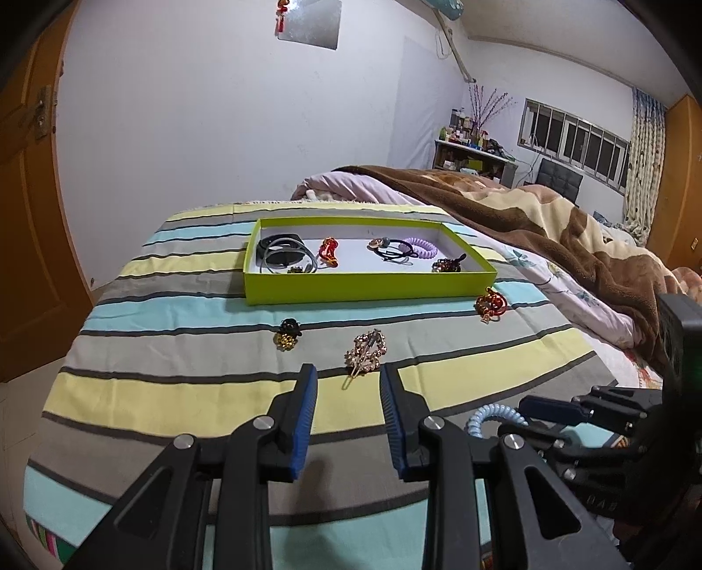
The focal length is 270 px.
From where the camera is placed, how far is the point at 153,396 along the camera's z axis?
5.90 inches

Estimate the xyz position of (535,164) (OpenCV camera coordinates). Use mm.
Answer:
(1795, -1301, 1846)

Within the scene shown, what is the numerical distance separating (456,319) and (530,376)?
0.098 meters

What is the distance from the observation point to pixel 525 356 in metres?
0.222

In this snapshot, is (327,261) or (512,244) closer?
(327,261)

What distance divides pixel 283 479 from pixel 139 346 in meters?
0.201

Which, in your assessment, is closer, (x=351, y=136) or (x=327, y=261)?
(x=327, y=261)

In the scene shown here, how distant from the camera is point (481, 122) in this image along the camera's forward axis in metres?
2.023

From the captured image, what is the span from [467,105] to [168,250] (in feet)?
9.809

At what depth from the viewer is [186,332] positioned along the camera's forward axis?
20.6 cm

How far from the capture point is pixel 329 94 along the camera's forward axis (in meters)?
1.231

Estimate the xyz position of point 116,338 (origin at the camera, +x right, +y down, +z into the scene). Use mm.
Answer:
(-216, 35, 183)

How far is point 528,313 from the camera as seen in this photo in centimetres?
27.9

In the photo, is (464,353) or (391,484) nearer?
(391,484)

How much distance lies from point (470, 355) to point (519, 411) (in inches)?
2.70

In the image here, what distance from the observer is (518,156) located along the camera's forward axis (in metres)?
1.946

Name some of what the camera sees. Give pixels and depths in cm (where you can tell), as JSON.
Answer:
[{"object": "red knot bracelet", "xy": [490, 304]}, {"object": "light blue spiral hair tie", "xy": [487, 417]}, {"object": "gold hair clip", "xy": [367, 351], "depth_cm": 21.3}, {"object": "brown blanket", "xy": [549, 228], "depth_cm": 69.2}, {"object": "green tray", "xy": [369, 287], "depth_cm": 25.7}]

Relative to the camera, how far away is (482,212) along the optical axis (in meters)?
0.715
